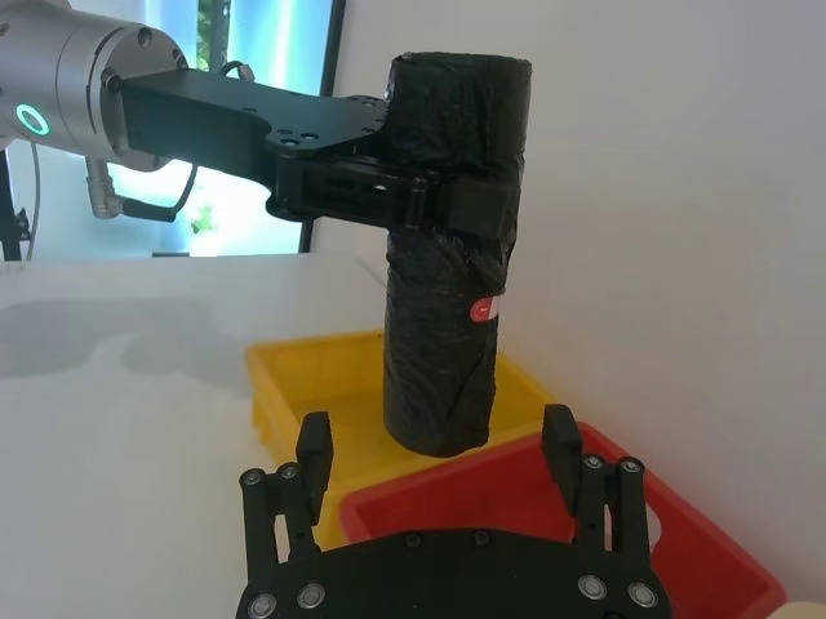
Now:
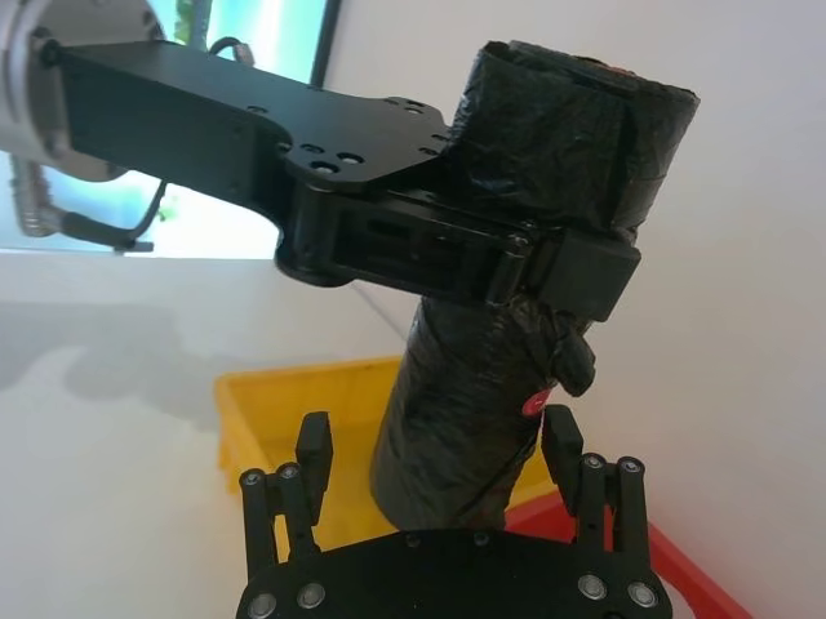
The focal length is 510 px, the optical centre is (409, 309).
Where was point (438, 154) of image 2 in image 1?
[375, 131]
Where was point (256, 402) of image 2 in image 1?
[282, 370]
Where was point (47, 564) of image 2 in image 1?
[120, 496]
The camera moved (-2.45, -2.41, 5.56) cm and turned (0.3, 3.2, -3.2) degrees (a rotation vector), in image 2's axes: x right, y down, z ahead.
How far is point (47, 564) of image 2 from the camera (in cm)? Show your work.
Same point in image 1: (120, 496)
Lens distortion: small
Without the rotation = (120, 496) rotated by (-0.3, -3.2, 3.2) degrees = (70, 488)
Disparity in y = 488 - 564 = -76 px
Pixels from centre = 488 - 309 = 179 px
Depth = (focal length * move down - pixels from centre * move ahead) / disparity = (510 * (-2.41) - 179 * 5.56) / (-76) = (-1229.1 - 995.24) / (-76) = -2224.34 / (-76) = 29.3 cm
